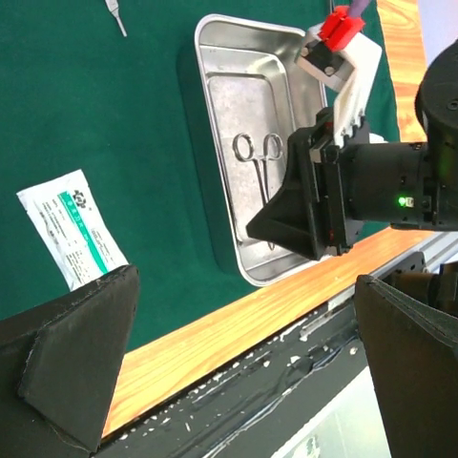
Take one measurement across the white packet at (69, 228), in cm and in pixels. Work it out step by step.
Real size ~ 4.3 cm
Opposite edges: (43, 242), (99, 214)
Size in the image = sqrt((99 - 43)**2 + (242 - 214)**2) = 63 px
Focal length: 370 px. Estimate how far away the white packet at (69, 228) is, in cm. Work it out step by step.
Depth = focal length * real size / size in the image = 370 * 4.3 / 63 = 25.3 cm
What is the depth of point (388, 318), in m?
0.112
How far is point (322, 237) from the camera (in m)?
0.278
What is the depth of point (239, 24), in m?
0.324
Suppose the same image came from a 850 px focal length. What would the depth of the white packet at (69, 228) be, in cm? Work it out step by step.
Depth = focal length * real size / size in the image = 850 * 4.3 / 63 = 58.0 cm
